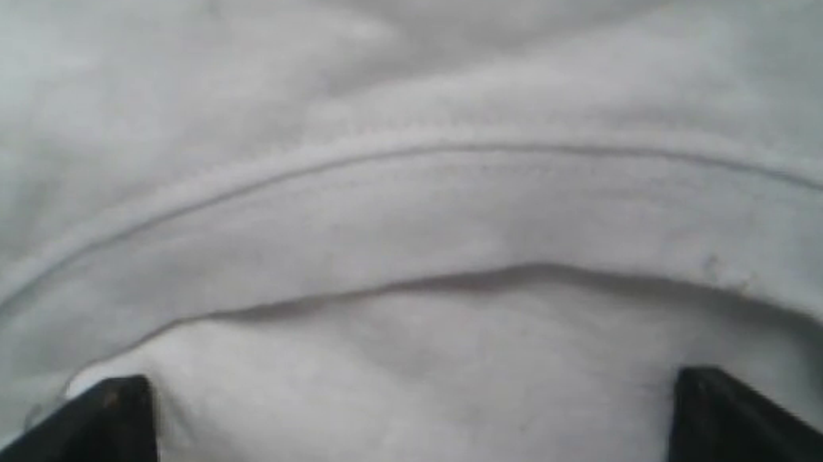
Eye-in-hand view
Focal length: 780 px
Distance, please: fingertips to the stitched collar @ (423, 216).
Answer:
The stitched collar @ (423, 216) is 0.035 m away.
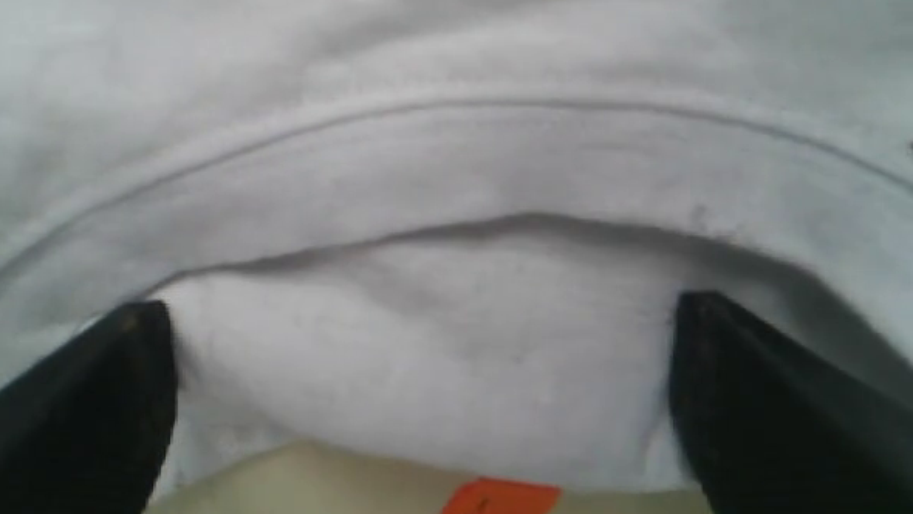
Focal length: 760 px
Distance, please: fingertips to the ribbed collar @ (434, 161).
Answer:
The ribbed collar @ (434, 161) is 0.033 m away.
